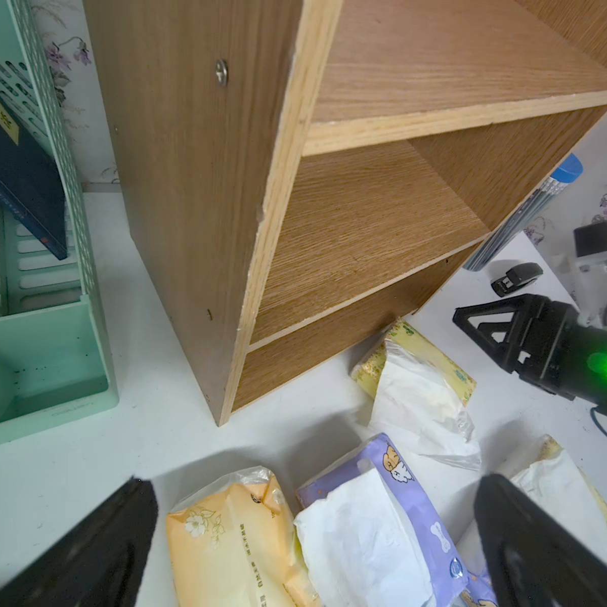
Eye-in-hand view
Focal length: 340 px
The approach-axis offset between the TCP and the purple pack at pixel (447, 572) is 10.4 cm.
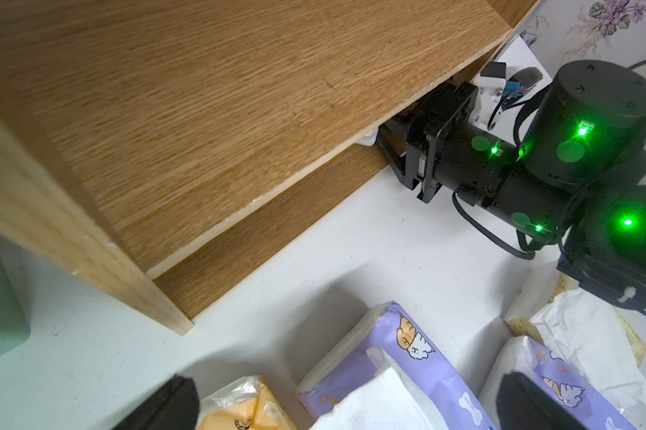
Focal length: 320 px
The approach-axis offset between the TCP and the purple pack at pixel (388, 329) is 12.3 cm.
